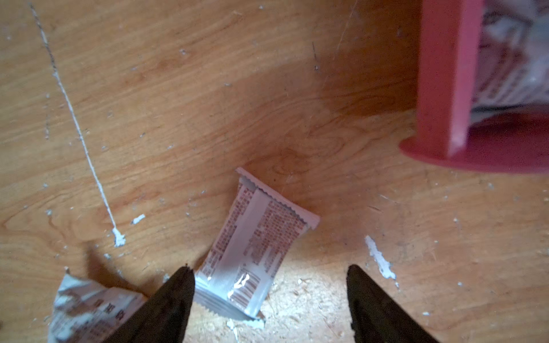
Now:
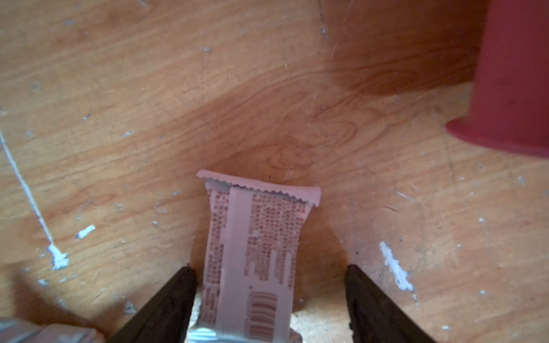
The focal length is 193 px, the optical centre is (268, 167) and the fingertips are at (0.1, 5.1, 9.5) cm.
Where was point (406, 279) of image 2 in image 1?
[389, 268]
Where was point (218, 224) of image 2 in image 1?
[238, 210]
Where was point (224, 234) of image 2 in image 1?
[239, 219]
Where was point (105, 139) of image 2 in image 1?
[154, 151]
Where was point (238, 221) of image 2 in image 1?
[253, 215]
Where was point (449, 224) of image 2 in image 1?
[426, 223]
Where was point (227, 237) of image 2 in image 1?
[241, 223]
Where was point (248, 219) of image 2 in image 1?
[260, 216]
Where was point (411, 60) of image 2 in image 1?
[389, 87]
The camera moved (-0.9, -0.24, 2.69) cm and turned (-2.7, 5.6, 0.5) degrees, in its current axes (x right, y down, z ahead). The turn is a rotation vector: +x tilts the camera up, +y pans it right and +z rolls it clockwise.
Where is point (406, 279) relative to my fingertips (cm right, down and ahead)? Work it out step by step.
Same point in image 1: (389, 268)
Lens distortion: small
Corrected for the turn = (389, 268) rotated by (2.7, -5.6, -0.5) degrees = (363, 251)
Disparity in x = 363 - 406 = -43 px
Pixels from centre = 363 - 268 = 95 px
Depth = (focal length * move right - pixels from centre * move ahead) / disparity = (193 * (-0.9) - 95 * 2.69) / (-43) = (-173.7 - 255.55) / (-43) = -429.25 / (-43) = 10.0 cm
Right of the camera: about 7.2 cm
Down from the camera: about 5.4 cm
From the fingertips = (right, down, depth) - fingertips = (7.2, 5.4, 10.0) - (0.1, 5.1, 9.5) = (7.1, 0.3, 0.5) cm
Is that point where the fingertips would close? no
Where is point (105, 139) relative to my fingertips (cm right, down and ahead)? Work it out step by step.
Same point in image 1: (154, 151)
Lens distortion: small
Corrected for the turn = (154, 151) rotated by (2.7, -5.6, -0.5) degrees = (126, 142)
Disparity in x = 126 - 105 = 21 px
Pixels from centre = 126 - 268 = -142 px
Depth = (focal length * move right - pixels from centre * move ahead) / disparity = (193 * (-0.9) - (-142) * 2.69) / 21 = (-173.7 - (-381.98)) / 21 = 208.28 / 21 = 9.9 cm
Right of the camera = (x - centre x) * depth / focal length = (105 - 268) * 9.9 / 193 = -8.4 cm
Down from the camera = (y - centre y) * depth / focal length = (139 - 167) * 9.9 / 193 = -1.4 cm
From the fingertips = (right, down, depth) - fingertips = (-8.4, -1.4, 9.9) - (0.1, 5.1, 9.5) = (-8.5, -6.5, 0.4) cm
Is that point where the fingertips would close? no
